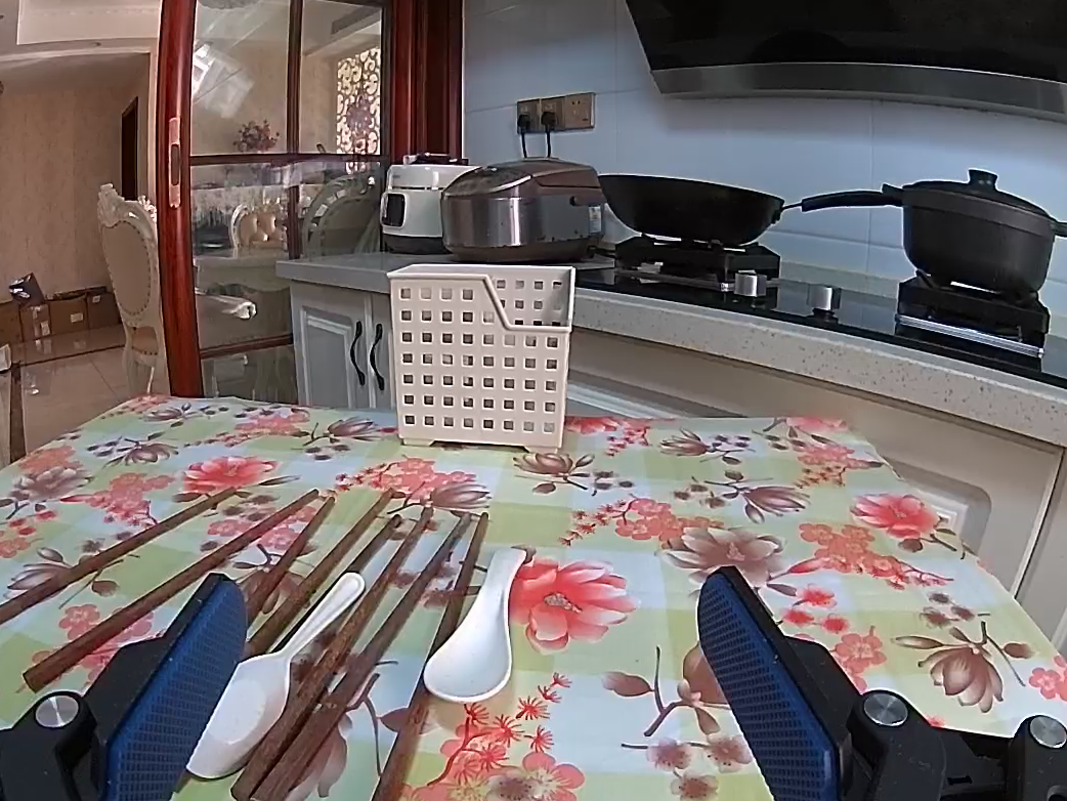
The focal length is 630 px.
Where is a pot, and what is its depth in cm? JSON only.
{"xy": [973, 234], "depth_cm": 54.3}
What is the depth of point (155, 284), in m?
2.171
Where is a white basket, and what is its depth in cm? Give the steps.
Pixel: (478, 335)
Edge pixels: (475, 442), (481, 264)
Size in pixels = √((481 - 475)² + (442 - 264)²) = 178 px
True size ≈ 14.7 cm
Distance = focal length × true size / size in pixels = 630 × 14.7 / 178 = 52.0 cm
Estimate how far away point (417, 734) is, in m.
0.232
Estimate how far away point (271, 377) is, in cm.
168.2
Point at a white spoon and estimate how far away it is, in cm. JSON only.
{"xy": [251, 705], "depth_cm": 21.8}
